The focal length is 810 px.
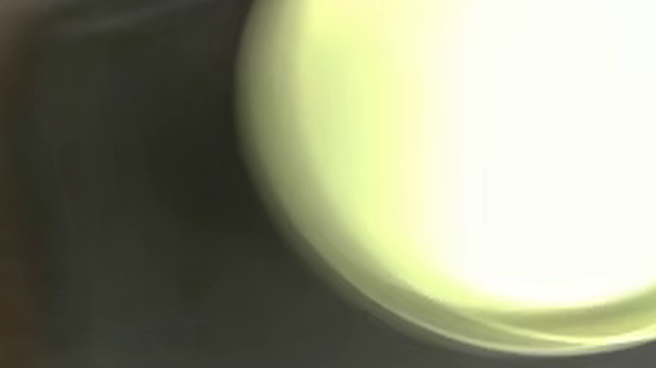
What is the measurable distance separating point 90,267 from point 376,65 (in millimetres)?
128

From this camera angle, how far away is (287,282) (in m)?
0.28

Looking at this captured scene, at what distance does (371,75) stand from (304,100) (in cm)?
2.7

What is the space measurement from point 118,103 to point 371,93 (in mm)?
95

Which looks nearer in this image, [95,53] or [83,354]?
[83,354]

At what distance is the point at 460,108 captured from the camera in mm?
303

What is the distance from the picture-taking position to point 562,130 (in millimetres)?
301

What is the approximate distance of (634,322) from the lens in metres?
0.28

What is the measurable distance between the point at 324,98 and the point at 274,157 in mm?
28

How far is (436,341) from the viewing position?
0.914 feet

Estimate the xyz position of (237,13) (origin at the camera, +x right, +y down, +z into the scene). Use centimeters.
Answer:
(-3.6, -6.6, 31.5)

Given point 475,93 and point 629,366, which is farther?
point 475,93

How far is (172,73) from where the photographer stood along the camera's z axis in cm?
30.7

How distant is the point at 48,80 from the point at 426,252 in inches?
6.17

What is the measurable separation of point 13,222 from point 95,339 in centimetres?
5.4

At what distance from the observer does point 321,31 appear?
0.987 ft

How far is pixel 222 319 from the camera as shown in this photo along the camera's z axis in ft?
0.91

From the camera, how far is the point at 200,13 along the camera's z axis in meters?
0.32

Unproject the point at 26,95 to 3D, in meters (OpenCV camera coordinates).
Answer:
(-0.117, -0.034, 0.301)

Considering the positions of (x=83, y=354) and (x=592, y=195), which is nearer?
(x=83, y=354)

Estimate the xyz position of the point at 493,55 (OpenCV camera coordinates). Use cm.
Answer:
(5.9, -4.7, 30.9)
